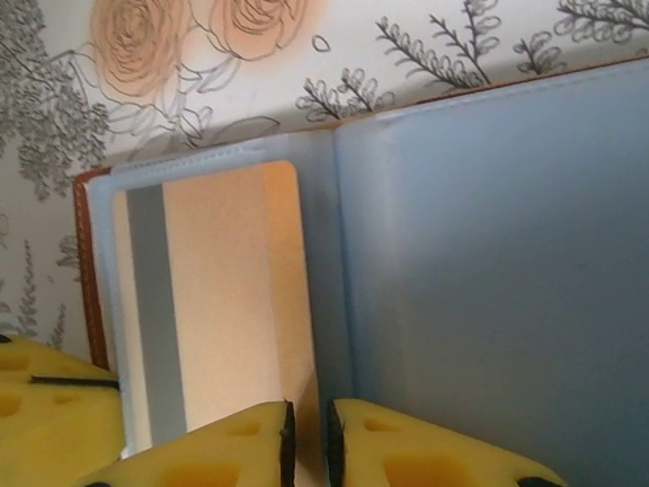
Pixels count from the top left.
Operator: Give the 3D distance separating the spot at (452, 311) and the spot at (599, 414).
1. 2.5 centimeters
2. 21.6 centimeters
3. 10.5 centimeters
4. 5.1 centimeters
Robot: 1. 2.5 centimeters
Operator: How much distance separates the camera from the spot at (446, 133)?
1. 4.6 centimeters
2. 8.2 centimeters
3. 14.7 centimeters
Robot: 2. 8.2 centimeters
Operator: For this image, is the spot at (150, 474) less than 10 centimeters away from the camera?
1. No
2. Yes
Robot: 2. Yes
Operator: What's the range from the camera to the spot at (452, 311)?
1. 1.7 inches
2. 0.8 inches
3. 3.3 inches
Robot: 3. 3.3 inches
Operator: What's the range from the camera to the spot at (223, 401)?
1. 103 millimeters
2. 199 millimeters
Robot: 1. 103 millimeters
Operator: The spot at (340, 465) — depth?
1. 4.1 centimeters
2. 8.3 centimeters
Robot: 2. 8.3 centimeters
